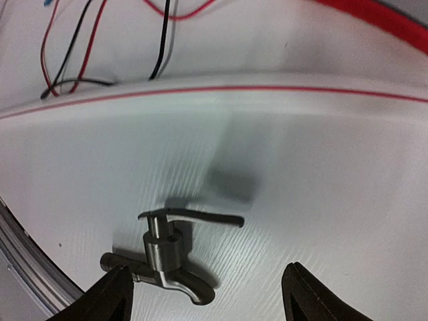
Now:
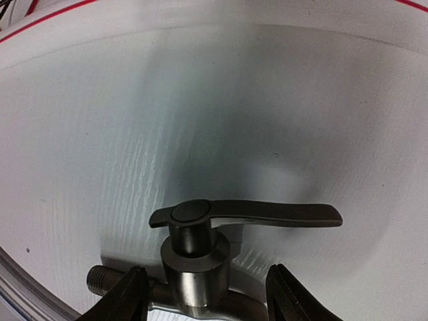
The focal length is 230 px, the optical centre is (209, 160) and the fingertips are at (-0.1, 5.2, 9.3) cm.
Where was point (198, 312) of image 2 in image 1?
[165, 281]
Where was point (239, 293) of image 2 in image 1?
[195, 275]
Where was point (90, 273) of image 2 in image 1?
[103, 255]
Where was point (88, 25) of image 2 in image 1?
[114, 109]
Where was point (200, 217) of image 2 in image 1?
[161, 213]
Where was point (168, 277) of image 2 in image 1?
[146, 254]
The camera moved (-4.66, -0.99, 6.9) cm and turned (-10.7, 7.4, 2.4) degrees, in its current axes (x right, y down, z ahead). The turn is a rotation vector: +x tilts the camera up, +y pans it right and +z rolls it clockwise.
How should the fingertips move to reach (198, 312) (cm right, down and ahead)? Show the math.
Same point in image 1: (165, 281)
Lens distortion: large, but it has little effect on this depth
With the camera's turn undone = (165, 281) rotated by (10.7, -7.4, -2.4) degrees = (142, 235)
Parallax in y = 235 - 312 = -77 px
Pixels from centre = 235 - 160 = 75 px
Depth = (focal length * move down - pixels from centre * move ahead) / parallax = (230 * (-0.99) - 75 * 6.9) / (-77) = (-227.7 - 517.5) / (-77) = -745.2 / (-77) = 9.7 cm
Right of the camera ~ -0.5 cm
Down from the camera ~ 7.5 cm
Offset = (right, down, depth) - fingertips = (-0.5, 7.5, 9.7) - (-0.1, 5.2, 9.3) = (-0.4, 2.3, 0.4) cm
Between the fingers? no
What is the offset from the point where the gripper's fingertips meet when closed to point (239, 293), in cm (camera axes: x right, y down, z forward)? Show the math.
Same point in image 1: (195, 275)
Lens distortion: too large to triangulate
Estimated depth ~ 10.2 cm
Right of the camera ~ 1.5 cm
Down from the camera ~ 6.6 cm
Offset = (right, down, depth) - fingertips = (1.5, 6.6, 10.2) - (-0.1, 5.2, 9.3) = (1.6, 1.4, 0.9) cm
Between the fingers? maybe
